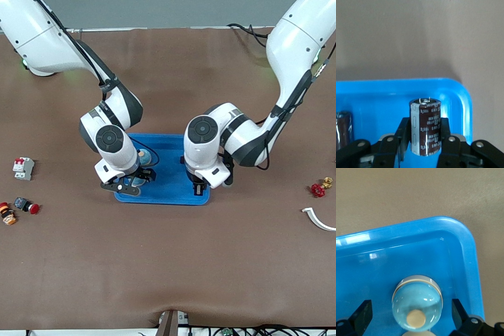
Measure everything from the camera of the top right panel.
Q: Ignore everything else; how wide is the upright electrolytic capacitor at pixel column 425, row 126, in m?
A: About 0.026 metres across.
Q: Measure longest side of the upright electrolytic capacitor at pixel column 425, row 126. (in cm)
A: It measures roughly 5.0 centimetres.
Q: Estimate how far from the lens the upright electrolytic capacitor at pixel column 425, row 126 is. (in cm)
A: Depth: 13.5 centimetres.
